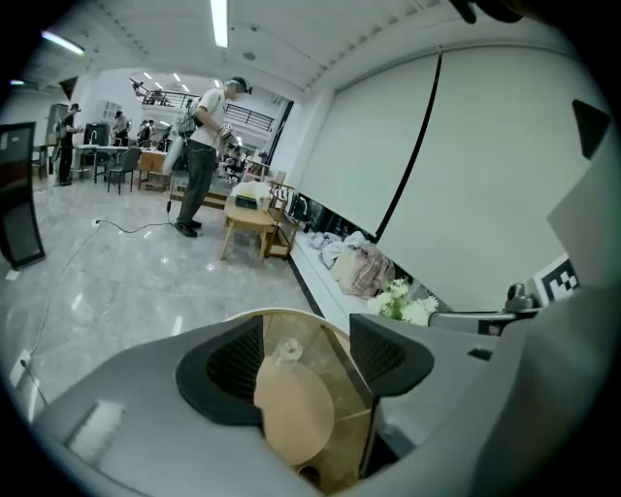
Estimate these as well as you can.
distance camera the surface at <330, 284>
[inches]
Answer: Approx. 40.2 inches.
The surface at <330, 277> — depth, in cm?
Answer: Approx. 103.7 centimeters.
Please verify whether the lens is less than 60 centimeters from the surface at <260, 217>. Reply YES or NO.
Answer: NO.
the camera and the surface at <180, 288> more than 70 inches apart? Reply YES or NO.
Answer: NO.
